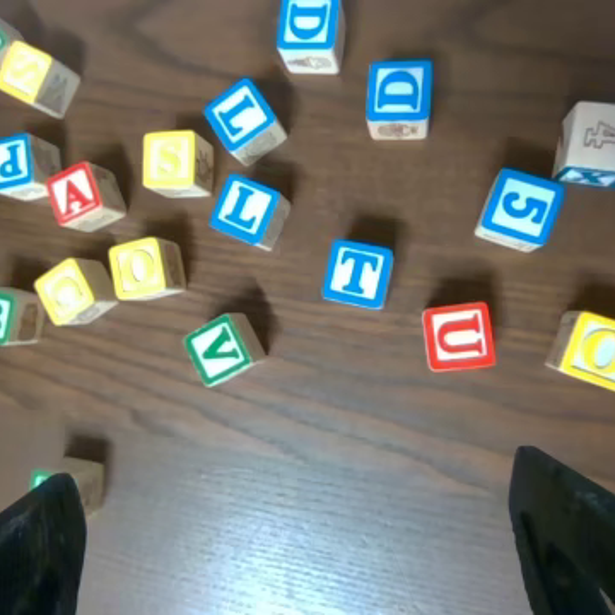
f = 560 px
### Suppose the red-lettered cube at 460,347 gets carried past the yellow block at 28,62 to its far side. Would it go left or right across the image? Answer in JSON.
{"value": "left"}

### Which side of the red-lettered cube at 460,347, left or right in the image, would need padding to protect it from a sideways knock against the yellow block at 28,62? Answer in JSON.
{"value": "left"}

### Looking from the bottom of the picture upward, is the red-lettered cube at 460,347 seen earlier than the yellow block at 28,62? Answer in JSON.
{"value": "yes"}

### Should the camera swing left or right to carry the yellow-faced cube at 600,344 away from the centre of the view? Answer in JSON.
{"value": "left"}

